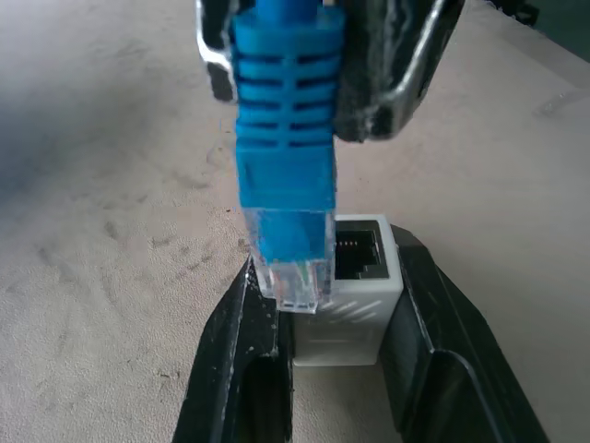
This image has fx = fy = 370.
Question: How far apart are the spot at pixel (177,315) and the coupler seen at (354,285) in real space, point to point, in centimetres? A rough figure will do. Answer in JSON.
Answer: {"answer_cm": 5}

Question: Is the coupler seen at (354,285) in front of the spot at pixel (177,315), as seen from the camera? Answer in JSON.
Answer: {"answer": true}

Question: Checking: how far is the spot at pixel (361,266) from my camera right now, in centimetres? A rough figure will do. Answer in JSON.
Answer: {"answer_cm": 8}

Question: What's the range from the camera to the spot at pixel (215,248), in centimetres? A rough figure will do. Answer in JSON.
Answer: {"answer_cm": 11}

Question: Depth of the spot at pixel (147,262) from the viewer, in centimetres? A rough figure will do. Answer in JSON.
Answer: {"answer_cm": 11}

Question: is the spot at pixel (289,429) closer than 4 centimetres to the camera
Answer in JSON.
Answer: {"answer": false}

